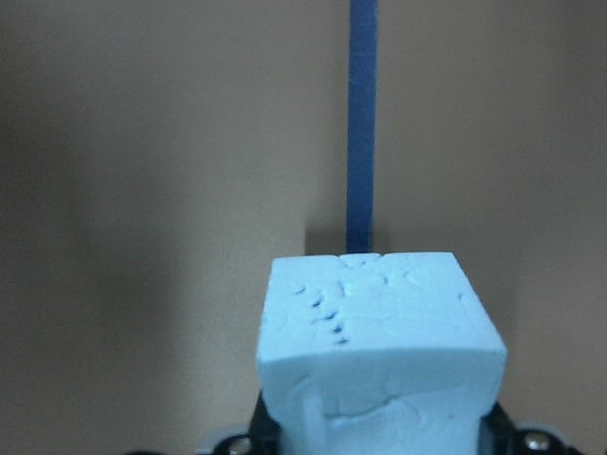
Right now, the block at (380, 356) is 46mm from the gripper tips.
